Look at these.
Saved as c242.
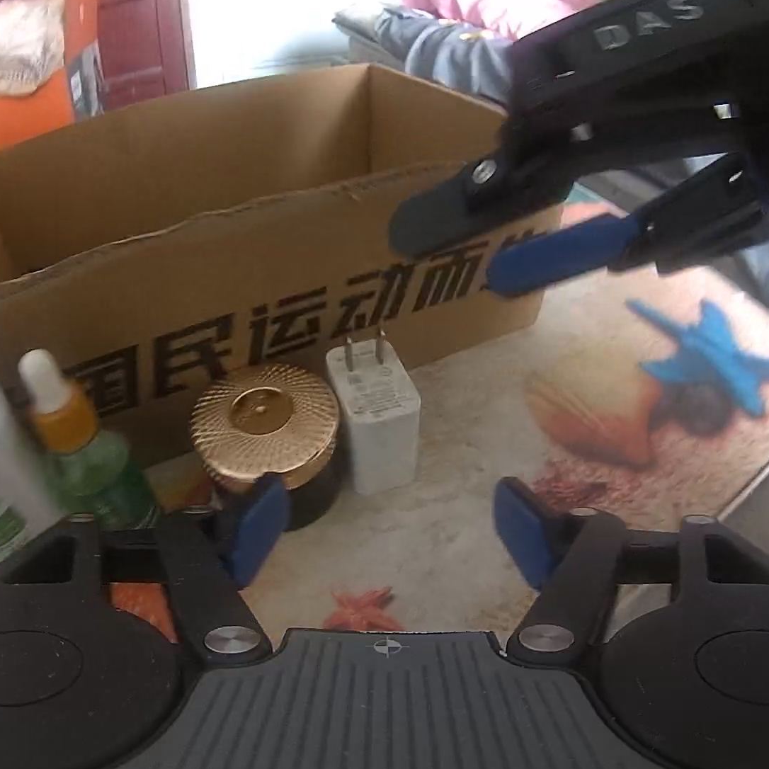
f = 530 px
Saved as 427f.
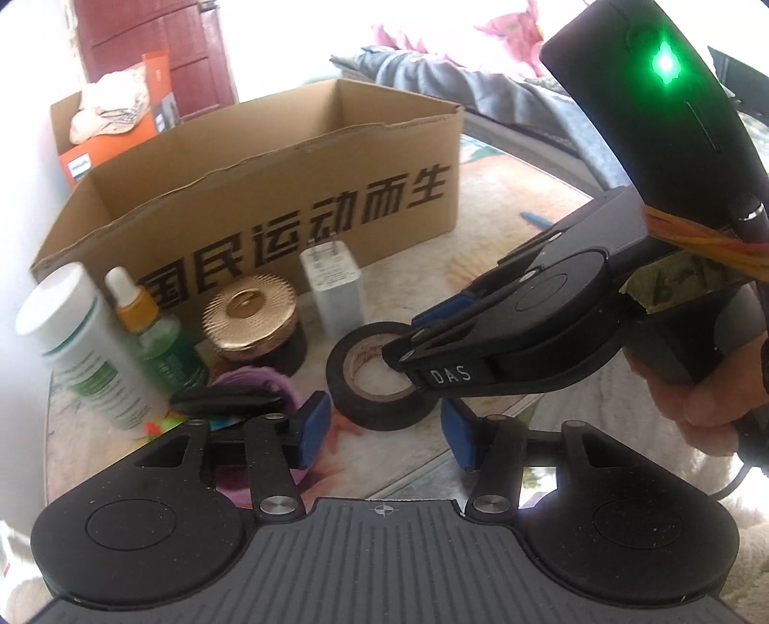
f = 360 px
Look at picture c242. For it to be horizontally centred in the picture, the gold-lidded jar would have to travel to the right.
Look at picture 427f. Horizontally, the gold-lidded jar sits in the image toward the left.
